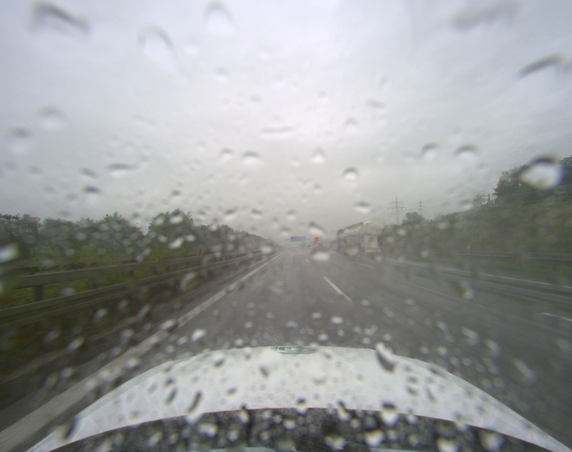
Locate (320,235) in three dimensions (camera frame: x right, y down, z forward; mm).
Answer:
(3672, 1047, 29140)

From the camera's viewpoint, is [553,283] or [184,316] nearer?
[184,316]

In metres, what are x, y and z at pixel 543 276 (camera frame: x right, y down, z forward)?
(12.37, 2.41, 12.76)

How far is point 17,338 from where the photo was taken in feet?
13.0

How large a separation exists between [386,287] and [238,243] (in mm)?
14138

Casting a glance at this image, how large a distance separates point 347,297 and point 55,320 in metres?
6.63

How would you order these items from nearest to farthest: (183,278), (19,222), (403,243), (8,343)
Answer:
(8,343)
(183,278)
(403,243)
(19,222)

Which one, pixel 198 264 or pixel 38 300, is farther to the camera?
pixel 198 264

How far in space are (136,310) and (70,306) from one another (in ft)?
6.13

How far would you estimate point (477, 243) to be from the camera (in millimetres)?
22393

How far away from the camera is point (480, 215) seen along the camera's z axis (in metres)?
27.8

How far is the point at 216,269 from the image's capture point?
1399 cm

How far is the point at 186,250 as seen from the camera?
1108 centimetres

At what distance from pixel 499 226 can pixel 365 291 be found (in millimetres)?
12712

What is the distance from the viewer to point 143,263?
8140 millimetres

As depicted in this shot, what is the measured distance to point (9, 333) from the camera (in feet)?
12.6

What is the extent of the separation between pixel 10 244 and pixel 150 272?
32.6 metres

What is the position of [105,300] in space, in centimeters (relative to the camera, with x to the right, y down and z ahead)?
(-384, 157, 568)

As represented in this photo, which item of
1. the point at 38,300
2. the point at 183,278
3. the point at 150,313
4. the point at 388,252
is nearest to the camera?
the point at 38,300

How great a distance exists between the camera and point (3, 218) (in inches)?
1172

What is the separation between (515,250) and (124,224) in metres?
53.5

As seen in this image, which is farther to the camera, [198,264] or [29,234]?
[29,234]

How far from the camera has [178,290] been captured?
8871mm
